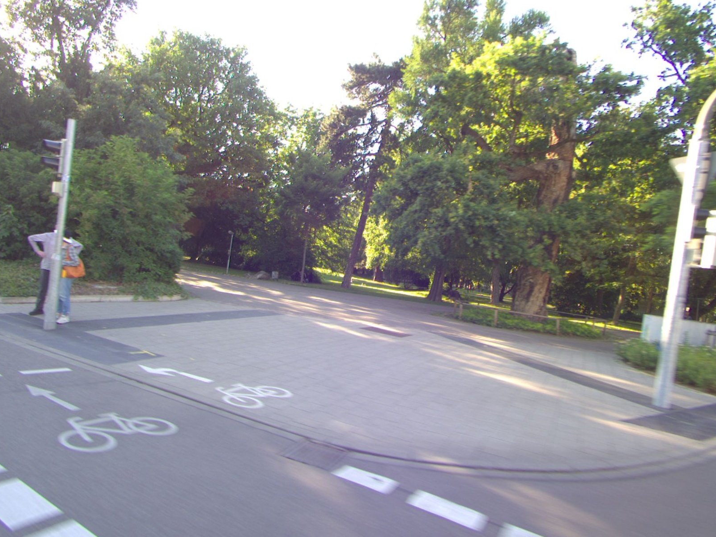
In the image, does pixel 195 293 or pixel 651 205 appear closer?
pixel 651 205

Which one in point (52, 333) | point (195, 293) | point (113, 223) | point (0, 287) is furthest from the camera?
point (195, 293)

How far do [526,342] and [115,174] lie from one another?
13.2 m

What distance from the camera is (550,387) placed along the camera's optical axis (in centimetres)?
747

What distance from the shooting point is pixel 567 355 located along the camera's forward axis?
12.1 meters

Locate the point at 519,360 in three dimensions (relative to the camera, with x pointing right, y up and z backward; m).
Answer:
(3.59, -1.99, -9.80)

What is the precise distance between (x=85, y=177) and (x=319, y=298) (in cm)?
1122

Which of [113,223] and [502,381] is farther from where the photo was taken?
[113,223]

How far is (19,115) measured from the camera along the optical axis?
15888mm

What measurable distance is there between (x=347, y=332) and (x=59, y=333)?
6024 millimetres

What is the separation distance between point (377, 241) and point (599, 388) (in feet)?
183

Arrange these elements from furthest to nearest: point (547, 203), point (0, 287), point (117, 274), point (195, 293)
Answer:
1. point (547, 203)
2. point (195, 293)
3. point (117, 274)
4. point (0, 287)

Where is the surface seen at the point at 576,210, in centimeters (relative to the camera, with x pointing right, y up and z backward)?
(931, 237, -1895)

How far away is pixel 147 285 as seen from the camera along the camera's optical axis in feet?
40.9

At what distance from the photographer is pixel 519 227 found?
1629 centimetres

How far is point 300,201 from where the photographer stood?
29.1 metres

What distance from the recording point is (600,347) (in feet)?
52.8

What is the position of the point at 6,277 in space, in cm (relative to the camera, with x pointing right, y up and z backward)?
(-792, -21, -991)

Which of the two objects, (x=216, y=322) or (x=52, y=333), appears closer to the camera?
(x=52, y=333)

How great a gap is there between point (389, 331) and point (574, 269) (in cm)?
3820

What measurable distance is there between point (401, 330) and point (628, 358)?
6.00 m

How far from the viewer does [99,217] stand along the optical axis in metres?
12.0

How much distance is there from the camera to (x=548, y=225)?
57.7 ft
